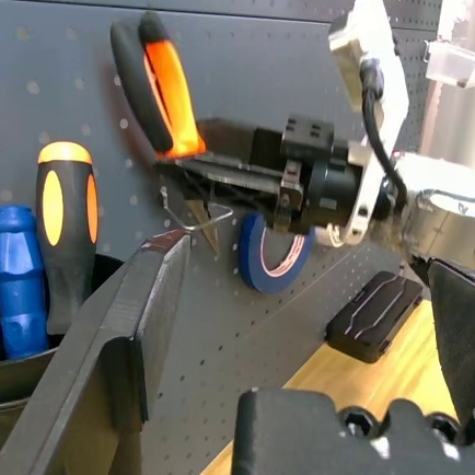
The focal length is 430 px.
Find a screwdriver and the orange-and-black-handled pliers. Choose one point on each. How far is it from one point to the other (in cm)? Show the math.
Screwdriver: pixel (66, 186), depth ≈ 19.0 cm
Orange-and-black-handled pliers: pixel (141, 65), depth ≈ 23.4 cm
Gap across the image ≈ 7.4 cm
Depth gap = 23.4 - 19.0 = 4.4 cm
Straight-line distance = sqrt(gap across the image^2 + depth gap^2) = sqrt(7.4^2 + 4.4^2) = 8.6 cm
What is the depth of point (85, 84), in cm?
23.7
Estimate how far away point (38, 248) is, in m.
0.197
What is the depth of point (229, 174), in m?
0.259
